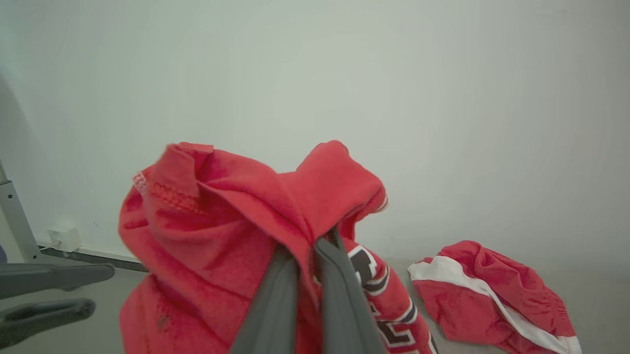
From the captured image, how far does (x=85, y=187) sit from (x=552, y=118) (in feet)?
4.508

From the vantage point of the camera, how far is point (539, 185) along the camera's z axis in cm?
58.5

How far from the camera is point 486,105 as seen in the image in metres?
0.545

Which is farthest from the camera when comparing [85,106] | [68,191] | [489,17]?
[68,191]

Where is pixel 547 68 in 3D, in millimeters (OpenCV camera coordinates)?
(519, -285, 497)

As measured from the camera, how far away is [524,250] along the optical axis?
653 mm

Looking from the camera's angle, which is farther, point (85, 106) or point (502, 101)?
point (85, 106)

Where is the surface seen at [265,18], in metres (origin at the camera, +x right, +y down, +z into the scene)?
(-0.113, -0.418, 0.552)

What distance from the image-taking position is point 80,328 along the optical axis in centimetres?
64.9

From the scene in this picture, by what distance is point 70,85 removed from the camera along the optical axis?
2.208 feet

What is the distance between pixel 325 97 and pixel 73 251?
1072 mm

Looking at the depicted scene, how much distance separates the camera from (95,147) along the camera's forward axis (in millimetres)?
735

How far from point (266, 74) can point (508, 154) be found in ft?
2.073

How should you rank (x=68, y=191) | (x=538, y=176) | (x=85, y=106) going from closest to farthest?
(x=538, y=176)
(x=85, y=106)
(x=68, y=191)

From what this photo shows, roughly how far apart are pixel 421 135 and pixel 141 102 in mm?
768

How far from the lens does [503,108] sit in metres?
0.541

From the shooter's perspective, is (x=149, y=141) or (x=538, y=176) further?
(x=149, y=141)

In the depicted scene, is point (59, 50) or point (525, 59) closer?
point (525, 59)

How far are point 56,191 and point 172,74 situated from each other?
25.72 inches

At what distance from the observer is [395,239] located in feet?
2.303

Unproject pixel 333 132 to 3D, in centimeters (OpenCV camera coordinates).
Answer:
(5.2, -16.6, 62.1)

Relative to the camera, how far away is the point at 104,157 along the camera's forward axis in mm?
743

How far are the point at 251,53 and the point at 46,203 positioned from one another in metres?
0.964
